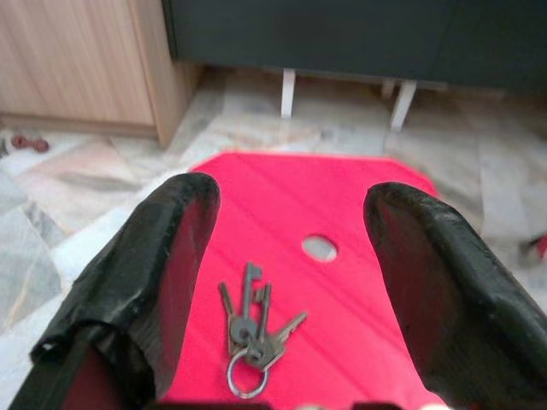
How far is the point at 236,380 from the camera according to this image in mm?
212

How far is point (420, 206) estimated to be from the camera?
0.075 m

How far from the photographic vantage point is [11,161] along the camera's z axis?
982 millimetres

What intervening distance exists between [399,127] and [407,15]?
41.6cm

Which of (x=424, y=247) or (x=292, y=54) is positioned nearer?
(x=424, y=247)

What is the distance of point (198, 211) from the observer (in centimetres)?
8.1

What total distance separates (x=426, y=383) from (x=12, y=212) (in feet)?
3.441

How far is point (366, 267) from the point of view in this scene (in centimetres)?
27.8

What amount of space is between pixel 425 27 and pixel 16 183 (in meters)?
1.170

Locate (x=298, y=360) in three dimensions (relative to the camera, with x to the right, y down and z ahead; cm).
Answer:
(1.6, 10.5, 22.3)

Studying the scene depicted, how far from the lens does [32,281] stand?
736 mm

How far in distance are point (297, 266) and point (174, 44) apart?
928mm

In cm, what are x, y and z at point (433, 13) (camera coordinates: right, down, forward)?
(40.6, -47.7, 86.9)

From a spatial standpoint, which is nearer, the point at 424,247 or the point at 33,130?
the point at 424,247

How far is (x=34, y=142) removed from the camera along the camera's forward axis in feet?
3.315

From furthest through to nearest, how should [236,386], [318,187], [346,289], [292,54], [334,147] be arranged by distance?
[334,147] > [292,54] > [318,187] > [346,289] > [236,386]

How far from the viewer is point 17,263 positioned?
0.762 m

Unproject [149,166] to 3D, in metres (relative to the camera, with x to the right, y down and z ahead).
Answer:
(-0.365, -0.097, 1.003)

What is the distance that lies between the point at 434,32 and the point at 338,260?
87.3 centimetres

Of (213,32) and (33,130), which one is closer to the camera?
(213,32)

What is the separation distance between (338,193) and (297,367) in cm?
17.3

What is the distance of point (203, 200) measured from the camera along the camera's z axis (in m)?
0.086

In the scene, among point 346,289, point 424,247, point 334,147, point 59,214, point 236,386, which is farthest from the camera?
point 334,147
